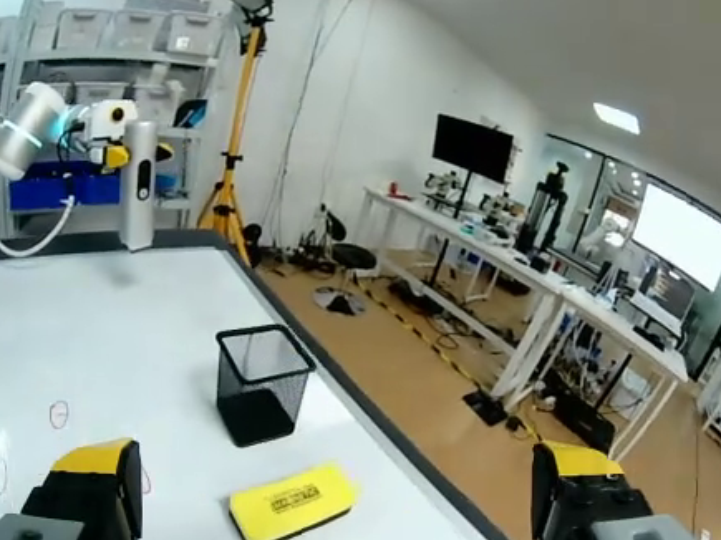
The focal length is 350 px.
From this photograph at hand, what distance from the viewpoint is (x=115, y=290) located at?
0.477m

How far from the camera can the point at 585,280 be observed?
2.685 m

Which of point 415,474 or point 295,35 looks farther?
point 295,35

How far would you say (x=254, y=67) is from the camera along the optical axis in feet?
6.721

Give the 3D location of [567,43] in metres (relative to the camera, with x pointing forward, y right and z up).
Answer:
(2.285, 1.925, 2.106)

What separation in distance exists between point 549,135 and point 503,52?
2.431 metres

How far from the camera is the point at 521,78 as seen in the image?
3712 mm

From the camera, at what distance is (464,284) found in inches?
127.93

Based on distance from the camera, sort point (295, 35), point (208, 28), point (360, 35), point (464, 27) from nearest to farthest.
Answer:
1. point (208, 28)
2. point (295, 35)
3. point (360, 35)
4. point (464, 27)

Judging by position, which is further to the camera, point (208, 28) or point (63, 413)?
point (208, 28)

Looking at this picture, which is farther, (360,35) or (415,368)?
(360,35)

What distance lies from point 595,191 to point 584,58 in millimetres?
2731

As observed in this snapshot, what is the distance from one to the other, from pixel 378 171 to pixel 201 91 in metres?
1.781

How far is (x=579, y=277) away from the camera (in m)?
2.816

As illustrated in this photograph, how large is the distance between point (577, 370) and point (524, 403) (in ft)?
2.440

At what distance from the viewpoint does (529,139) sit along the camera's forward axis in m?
4.722

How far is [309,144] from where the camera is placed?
2.596 meters

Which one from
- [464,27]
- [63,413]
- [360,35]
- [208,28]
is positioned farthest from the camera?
[464,27]

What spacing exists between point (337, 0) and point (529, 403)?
3.194 meters

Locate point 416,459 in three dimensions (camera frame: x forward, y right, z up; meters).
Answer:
(0.363, 0.069, -0.221)

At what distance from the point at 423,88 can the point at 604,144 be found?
3461mm

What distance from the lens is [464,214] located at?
2.582m

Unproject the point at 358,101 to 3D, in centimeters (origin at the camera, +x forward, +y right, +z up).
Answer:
(270.8, 0.4, 142.0)
